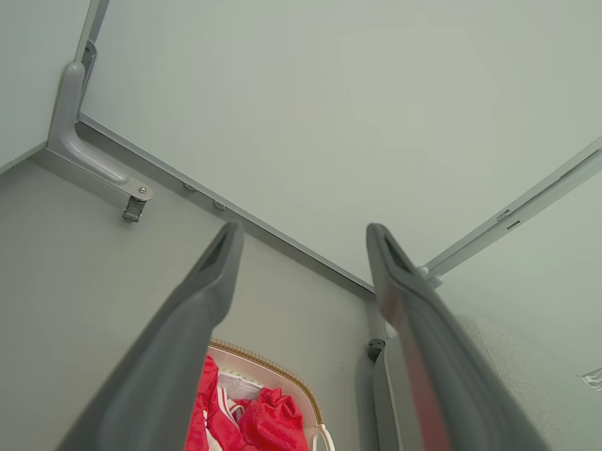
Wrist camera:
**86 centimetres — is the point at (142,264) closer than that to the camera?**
Yes

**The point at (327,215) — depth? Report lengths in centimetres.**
79.3 centimetres

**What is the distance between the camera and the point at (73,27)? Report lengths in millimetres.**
420 millimetres

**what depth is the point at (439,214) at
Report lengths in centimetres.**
78.2 centimetres

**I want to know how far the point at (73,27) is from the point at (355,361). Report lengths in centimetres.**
90.1 centimetres

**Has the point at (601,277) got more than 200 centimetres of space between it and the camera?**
No

